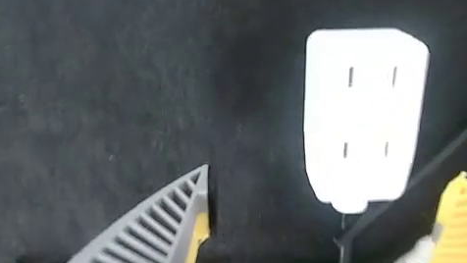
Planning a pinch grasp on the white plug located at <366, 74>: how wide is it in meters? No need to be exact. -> 0.03 m
